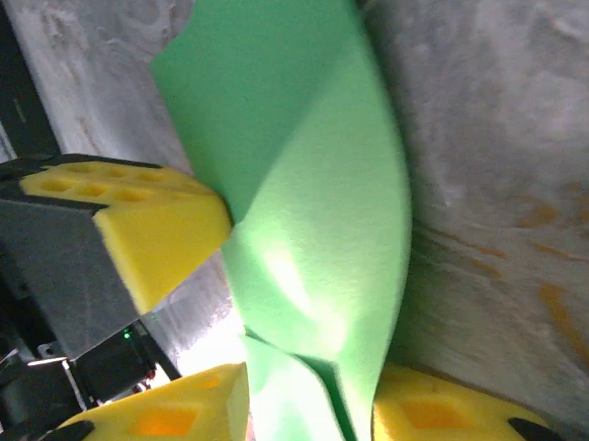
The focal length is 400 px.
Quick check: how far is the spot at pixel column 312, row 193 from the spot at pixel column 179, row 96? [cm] 6.6 centimeters.
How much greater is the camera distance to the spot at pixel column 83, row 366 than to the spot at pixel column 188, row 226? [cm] 26.9 centimeters.
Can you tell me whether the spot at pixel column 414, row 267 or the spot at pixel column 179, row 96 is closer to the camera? The spot at pixel column 414, row 267.
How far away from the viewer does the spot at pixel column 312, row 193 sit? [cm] 8.8 centimeters.
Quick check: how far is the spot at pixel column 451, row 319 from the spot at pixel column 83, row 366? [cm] 42.0 centimeters.
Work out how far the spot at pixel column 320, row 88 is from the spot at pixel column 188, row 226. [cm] 6.7 centimeters.
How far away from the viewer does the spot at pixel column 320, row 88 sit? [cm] 7.5 centimeters.
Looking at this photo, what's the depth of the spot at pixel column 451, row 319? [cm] 7.4 centimeters.
